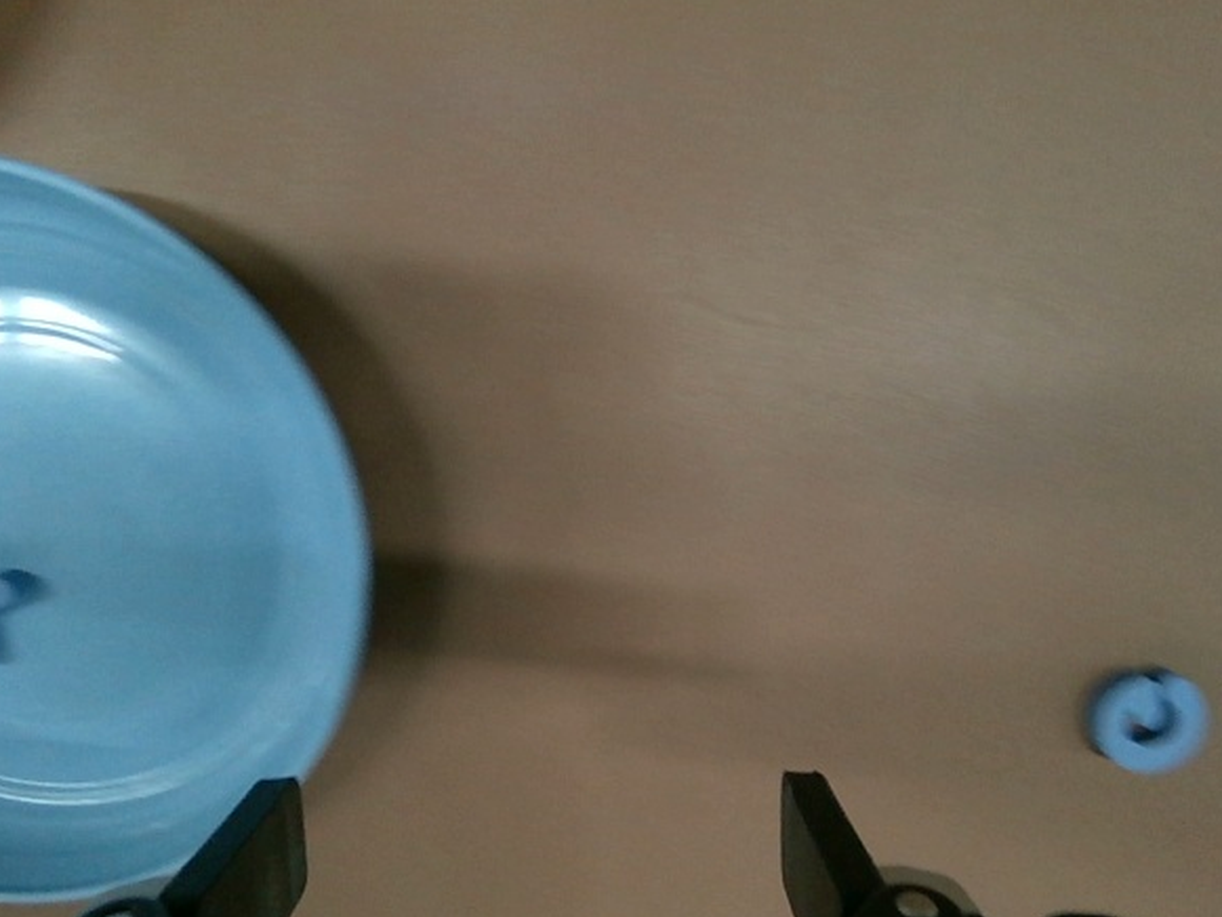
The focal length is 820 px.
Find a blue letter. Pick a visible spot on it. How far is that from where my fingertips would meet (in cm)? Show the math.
Where the fingertips would meet: pixel (543, 787), depth ≈ 16.4 cm
Blue letter: pixel (1149, 722), depth ≈ 24.5 cm
Ahead = object depth - fingertip depth = 24.5 - 16.4 = 8.1 cm
Right of the fingertips ≈ 17.8 cm
Down from the fingertips ≈ 1.0 cm
Distance = √(ahead² + right² + down²) = √(8.1² + 17.8² + 1.0²) = 19.6 cm
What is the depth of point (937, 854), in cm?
25.8
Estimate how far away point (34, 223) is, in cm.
20.2
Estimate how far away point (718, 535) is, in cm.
23.6
